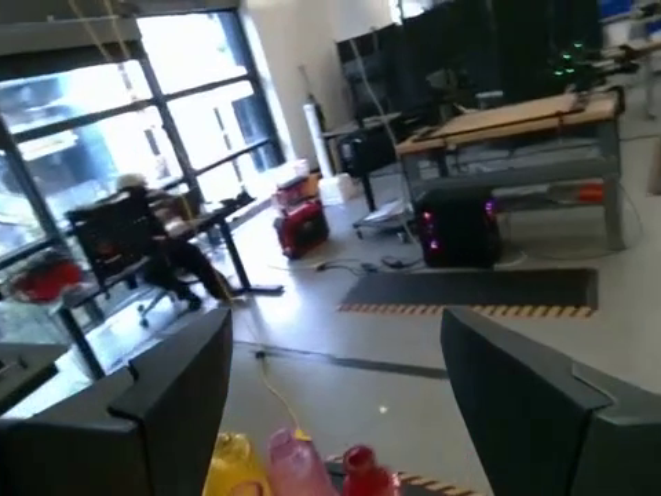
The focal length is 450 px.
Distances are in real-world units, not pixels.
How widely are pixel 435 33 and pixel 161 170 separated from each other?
9.780 feet

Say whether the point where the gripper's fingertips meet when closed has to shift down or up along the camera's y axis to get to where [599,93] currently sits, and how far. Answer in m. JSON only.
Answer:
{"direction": "up", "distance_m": 0.935}

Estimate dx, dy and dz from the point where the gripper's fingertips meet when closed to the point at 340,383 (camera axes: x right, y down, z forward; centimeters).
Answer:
(4.6, 67.1, 217.4)

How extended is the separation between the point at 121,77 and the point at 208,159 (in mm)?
1228

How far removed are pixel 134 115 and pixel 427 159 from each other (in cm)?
307.2

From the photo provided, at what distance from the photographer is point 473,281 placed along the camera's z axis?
9.280 feet

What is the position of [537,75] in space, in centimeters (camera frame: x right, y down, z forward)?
(149.3, -125.3, 334.7)

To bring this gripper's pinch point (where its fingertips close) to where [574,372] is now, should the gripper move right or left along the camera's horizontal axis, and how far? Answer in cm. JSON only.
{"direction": "right", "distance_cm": 3.7}

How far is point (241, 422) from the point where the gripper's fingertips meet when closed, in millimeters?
2343

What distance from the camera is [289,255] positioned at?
4.074m

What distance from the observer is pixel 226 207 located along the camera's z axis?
3287 millimetres

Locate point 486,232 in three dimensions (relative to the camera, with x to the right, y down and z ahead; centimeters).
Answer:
(96.7, -9.9, 286.9)

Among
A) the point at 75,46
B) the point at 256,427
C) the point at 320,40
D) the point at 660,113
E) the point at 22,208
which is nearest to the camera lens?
the point at 256,427

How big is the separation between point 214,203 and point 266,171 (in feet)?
7.896

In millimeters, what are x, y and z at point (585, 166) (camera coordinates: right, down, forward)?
(1461, -471, 2673)

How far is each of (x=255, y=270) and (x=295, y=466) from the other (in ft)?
12.025

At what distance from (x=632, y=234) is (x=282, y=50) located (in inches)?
166.74

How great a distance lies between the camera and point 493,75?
3.413 metres

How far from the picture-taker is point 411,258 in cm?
338.5

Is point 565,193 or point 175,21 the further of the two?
point 175,21

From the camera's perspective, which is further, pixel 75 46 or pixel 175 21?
pixel 175 21

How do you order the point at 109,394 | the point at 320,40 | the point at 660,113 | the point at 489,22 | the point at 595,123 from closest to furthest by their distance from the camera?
the point at 109,394 → the point at 595,123 → the point at 489,22 → the point at 660,113 → the point at 320,40

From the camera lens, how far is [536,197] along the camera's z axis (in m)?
2.978

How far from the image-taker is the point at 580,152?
110.63 inches

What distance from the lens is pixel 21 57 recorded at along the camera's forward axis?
3.684 m

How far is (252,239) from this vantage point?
188.56 inches

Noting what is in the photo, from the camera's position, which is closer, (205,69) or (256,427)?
(256,427)
